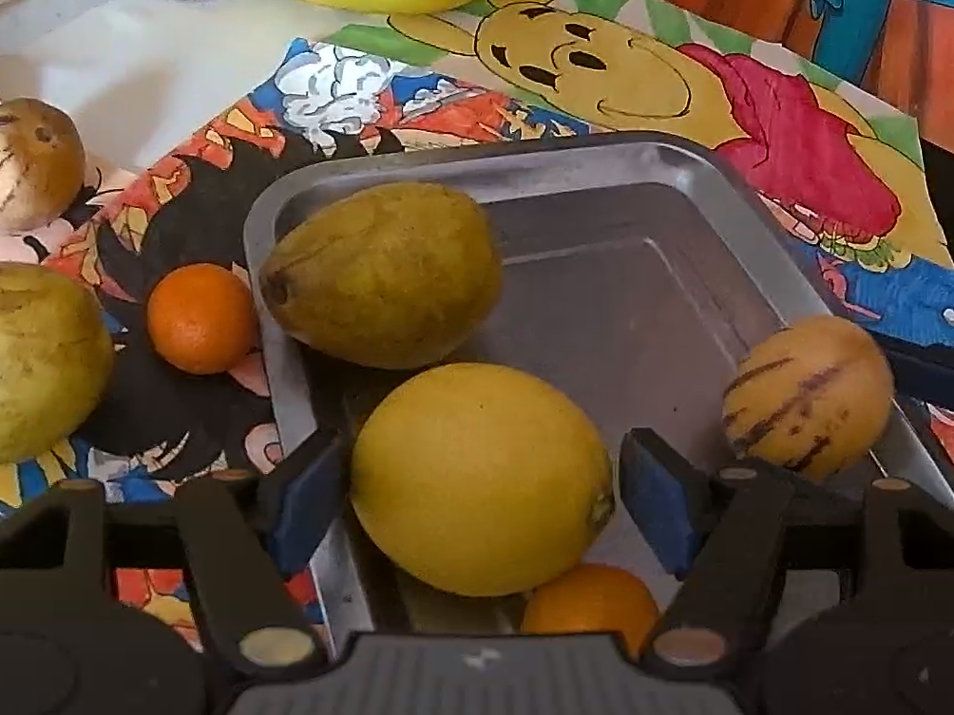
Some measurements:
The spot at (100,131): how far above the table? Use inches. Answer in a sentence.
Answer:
Its height is 0.0in.
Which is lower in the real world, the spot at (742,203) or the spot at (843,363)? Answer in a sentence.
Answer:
The spot at (742,203) is lower.
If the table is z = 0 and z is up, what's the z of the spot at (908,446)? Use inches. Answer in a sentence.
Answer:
It's 0.8in up.
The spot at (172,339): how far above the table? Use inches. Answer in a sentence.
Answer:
It's 0.6in up.
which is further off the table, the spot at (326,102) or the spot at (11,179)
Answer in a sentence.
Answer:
It's the spot at (11,179).
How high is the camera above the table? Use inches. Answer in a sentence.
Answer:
The camera is at 6.8in.
